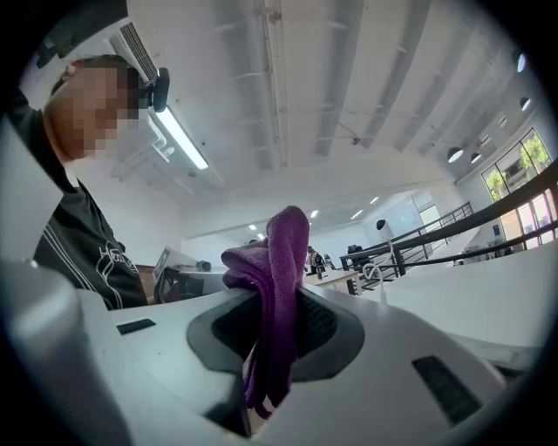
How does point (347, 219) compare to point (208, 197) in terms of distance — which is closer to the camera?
point (208, 197)

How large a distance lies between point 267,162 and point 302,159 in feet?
3.293

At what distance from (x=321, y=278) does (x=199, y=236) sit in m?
3.101

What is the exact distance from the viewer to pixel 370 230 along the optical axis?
245.57 inches

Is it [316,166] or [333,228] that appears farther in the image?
[333,228]

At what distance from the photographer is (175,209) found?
3.129m

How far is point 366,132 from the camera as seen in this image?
9.429 ft

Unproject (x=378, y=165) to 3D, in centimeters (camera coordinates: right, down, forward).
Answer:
(320.3, -177.0, 342.5)

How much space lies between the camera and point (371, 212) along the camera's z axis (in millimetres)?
6197

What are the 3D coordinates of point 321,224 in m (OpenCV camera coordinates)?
(2.125, 0.192, 6.347)

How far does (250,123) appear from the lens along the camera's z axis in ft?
6.946

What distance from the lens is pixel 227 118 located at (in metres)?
1.921

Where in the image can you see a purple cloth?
(280, 260)

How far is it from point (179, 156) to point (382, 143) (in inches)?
219.40

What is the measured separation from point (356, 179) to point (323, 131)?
1.622 metres

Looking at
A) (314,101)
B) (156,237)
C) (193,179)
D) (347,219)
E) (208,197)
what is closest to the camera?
(314,101)

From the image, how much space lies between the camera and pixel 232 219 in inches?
125.47

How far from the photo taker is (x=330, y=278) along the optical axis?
83.24 inches
